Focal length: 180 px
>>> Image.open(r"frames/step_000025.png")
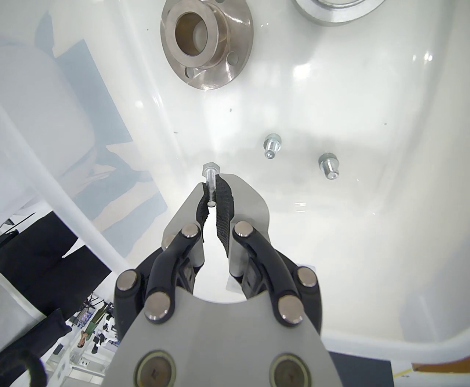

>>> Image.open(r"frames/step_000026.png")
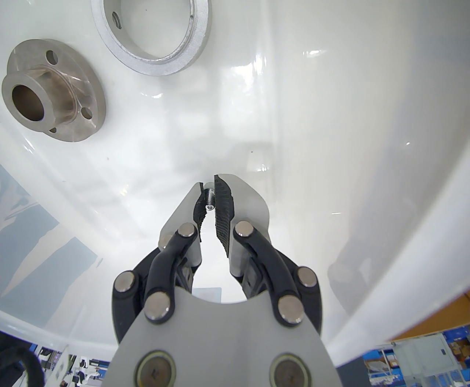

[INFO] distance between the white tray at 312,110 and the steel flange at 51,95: 13.7 cm
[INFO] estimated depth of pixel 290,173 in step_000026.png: 12.9 cm
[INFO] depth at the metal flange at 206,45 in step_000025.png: 8.7 cm
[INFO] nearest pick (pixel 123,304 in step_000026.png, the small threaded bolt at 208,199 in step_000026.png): pixel 123,304 in step_000026.png
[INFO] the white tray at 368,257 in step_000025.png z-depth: 17.3 cm
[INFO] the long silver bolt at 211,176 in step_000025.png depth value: 12.9 cm
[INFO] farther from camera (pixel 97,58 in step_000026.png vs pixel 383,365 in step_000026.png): pixel 383,365 in step_000026.png
